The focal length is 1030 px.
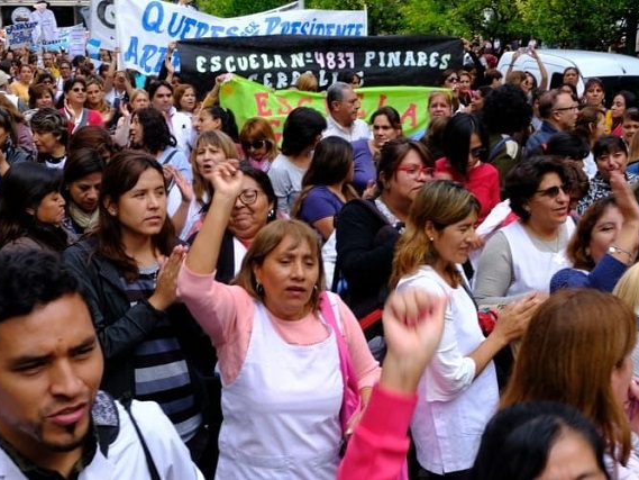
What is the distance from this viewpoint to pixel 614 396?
2.80 metres

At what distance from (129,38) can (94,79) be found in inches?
44.7

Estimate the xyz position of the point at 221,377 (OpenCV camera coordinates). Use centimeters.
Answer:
(-34, 47, 354)

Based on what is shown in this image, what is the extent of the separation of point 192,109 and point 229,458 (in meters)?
6.95

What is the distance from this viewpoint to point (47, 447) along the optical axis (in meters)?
2.04

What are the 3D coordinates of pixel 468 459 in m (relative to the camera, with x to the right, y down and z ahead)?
(0.56, 0.82, 3.89)

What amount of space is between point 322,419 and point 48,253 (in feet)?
4.71

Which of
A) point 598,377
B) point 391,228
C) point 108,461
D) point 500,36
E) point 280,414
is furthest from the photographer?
point 500,36

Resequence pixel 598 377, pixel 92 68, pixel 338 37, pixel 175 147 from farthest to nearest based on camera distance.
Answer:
1. pixel 92 68
2. pixel 338 37
3. pixel 175 147
4. pixel 598 377

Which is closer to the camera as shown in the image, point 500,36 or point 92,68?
point 92,68

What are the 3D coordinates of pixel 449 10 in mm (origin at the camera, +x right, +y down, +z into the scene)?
(3346, -5895, 26606)

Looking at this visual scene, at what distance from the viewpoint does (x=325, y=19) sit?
1327 cm

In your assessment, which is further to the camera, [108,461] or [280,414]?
[280,414]

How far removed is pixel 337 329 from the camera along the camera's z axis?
365 cm

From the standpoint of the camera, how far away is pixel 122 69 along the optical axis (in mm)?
12332

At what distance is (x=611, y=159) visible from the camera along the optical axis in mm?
6759

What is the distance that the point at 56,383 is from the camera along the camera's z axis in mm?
2044

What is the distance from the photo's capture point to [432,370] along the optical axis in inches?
149

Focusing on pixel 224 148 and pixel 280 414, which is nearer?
pixel 280 414

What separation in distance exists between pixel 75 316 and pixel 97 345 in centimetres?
8

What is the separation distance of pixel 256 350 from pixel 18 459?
1446 millimetres

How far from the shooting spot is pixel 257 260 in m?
3.69

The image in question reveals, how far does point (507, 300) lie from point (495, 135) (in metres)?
2.97
